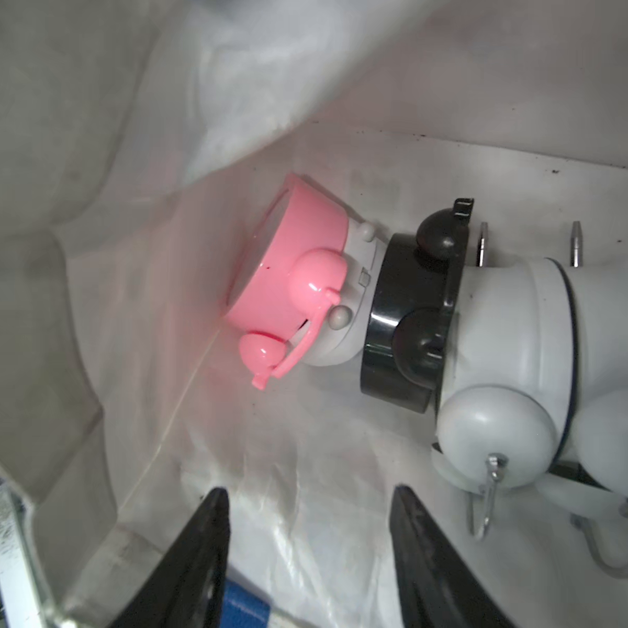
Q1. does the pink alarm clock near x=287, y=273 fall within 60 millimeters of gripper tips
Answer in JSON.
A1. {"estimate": false}

